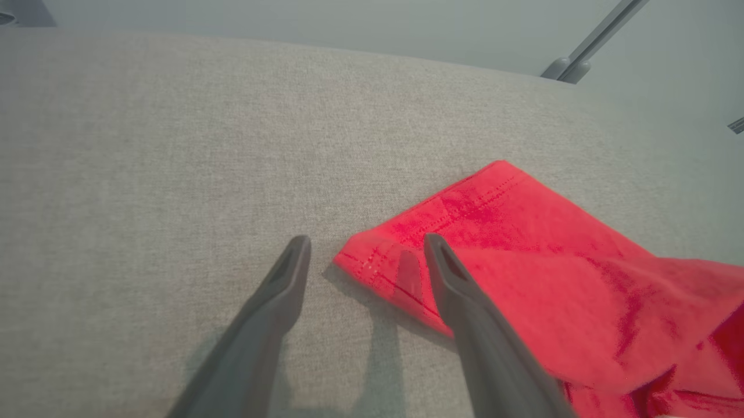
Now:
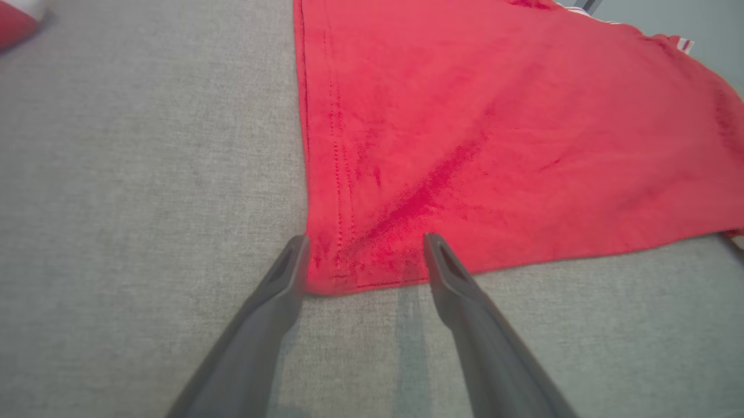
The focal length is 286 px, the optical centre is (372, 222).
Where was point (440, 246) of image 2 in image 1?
on the gripper
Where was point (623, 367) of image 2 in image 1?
out of view
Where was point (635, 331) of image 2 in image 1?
out of view
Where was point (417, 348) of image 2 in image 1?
out of view
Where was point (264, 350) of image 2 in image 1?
on the gripper
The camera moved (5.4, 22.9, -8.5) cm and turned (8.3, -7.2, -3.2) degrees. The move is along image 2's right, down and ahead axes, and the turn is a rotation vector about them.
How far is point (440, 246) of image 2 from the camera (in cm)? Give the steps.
Match in image 1: it moves with the camera, so can't triangulate
Depth ~ 9.6 cm
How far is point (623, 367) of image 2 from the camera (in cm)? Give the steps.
Match in image 1: out of view, so can't triangulate
Depth ~ 13.0 cm
